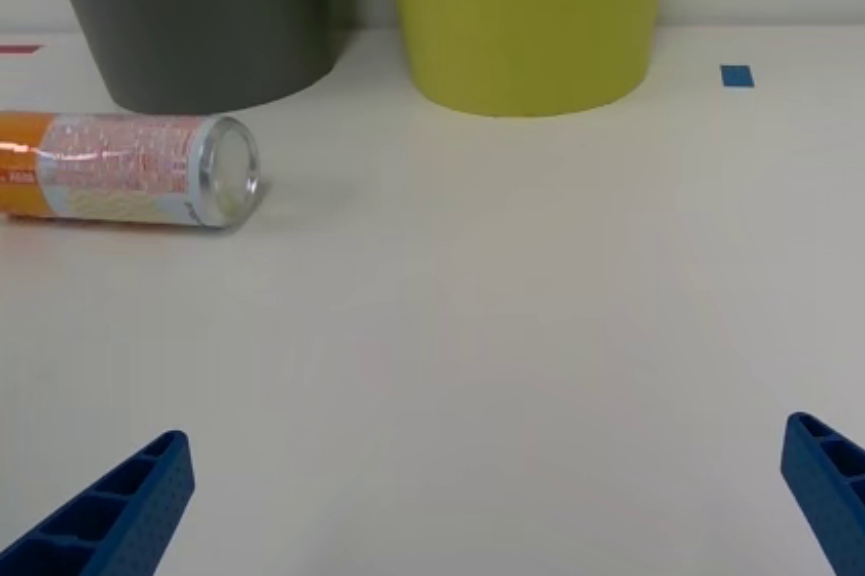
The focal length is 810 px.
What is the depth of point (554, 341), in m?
0.31
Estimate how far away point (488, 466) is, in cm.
25.5
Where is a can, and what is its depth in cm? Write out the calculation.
Location: (130, 171)
Opposite edges: (129, 224), (131, 116)
Apparent size = √((131 − 129)² + (224 − 116)²) = 108 px
True size ≈ 5.2 cm
Depth = focal length × true size / apparent size = 810 × 5.2 / 108 = 39.0 cm
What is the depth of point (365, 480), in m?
0.25
